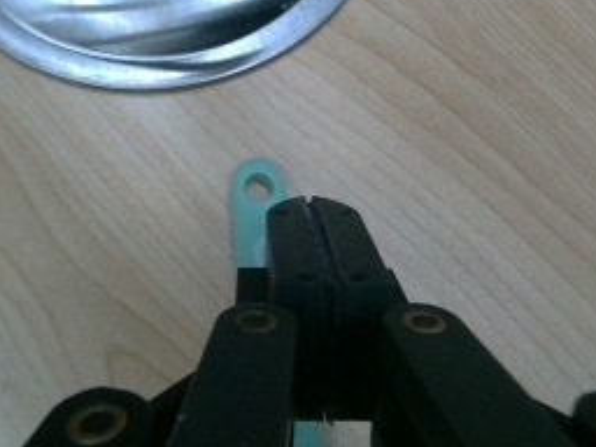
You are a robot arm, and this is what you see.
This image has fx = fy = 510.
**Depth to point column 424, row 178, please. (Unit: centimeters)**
14.8 centimeters

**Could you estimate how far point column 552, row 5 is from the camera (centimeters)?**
16.3 centimeters

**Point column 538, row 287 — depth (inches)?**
5.7 inches

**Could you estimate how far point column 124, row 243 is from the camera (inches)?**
5.3 inches

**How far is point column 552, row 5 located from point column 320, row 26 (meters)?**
0.075 meters

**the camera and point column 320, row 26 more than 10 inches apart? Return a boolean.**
false

